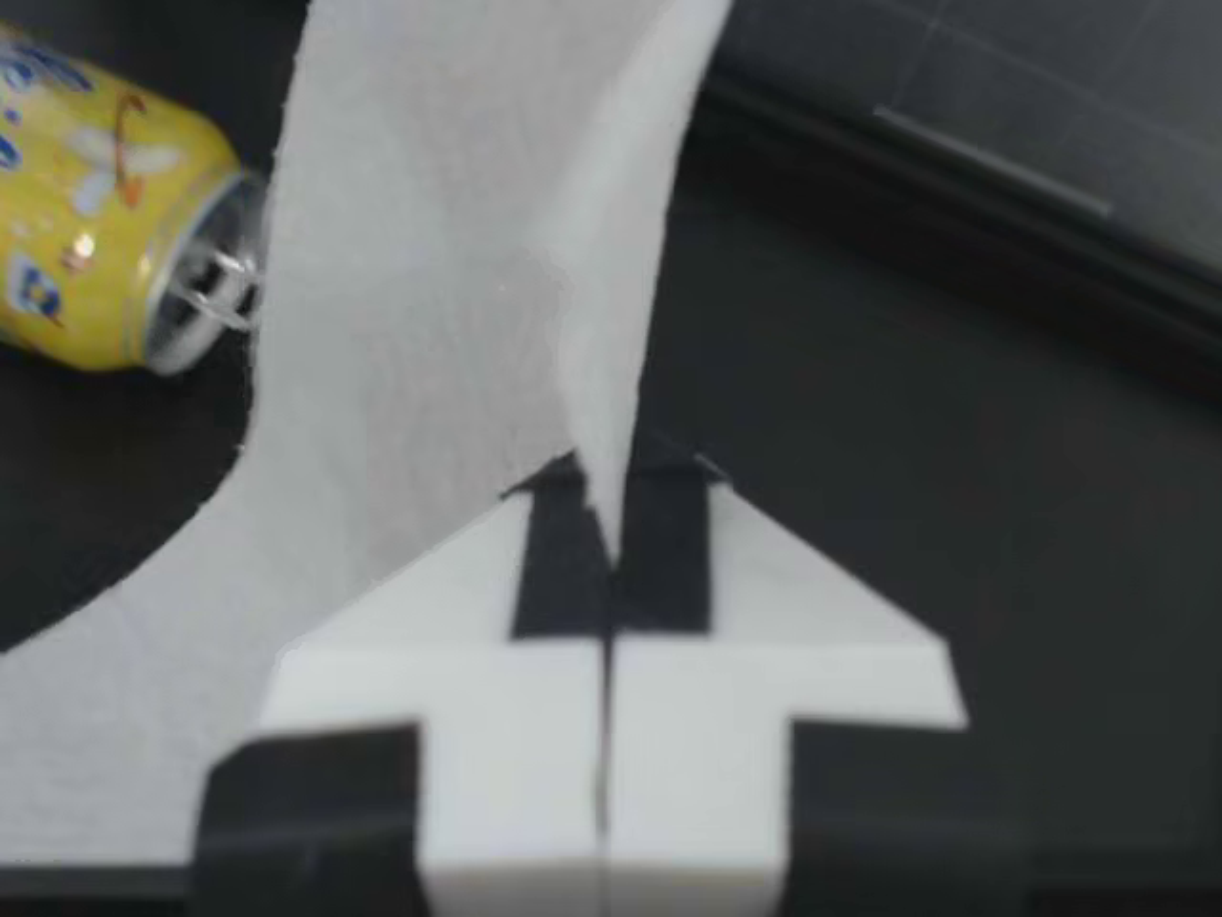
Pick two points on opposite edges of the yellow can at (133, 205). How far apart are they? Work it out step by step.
True span ~ 7.2 cm
Edges: (133, 83), (133, 367)
Span in the image = 367 - 83 = 284 px
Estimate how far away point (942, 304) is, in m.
0.394
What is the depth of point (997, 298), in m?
0.400
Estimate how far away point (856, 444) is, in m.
0.355
